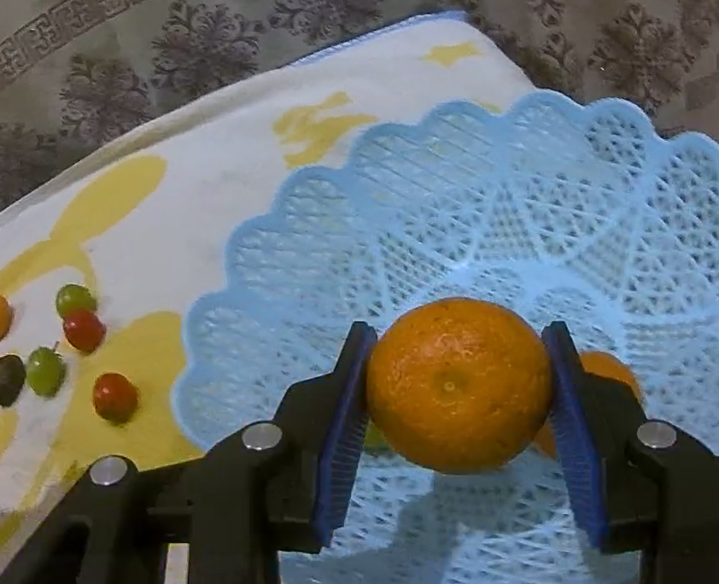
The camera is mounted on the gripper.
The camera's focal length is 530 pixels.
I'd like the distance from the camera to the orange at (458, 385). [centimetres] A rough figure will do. Somewhere near 10 cm.
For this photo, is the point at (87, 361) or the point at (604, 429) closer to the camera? The point at (604, 429).
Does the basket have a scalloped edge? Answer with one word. Yes
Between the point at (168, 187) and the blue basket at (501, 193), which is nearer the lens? The blue basket at (501, 193) sits closer.
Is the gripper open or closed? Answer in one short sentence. It is closed around a round fruit.
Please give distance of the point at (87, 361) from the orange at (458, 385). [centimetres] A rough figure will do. Around 31 cm.
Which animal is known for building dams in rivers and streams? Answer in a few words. The beaver
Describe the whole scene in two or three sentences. A black gripper with blue pads holds an orange fruit over a light blue, lacy plastic basket with a scalloped rim. The basket sits on a white cloth with yellow patterns, and a few small red, green and dark round items lie on the cloth to the left. Under the cloth is a greyish-brown surface with a dark floral pattern.
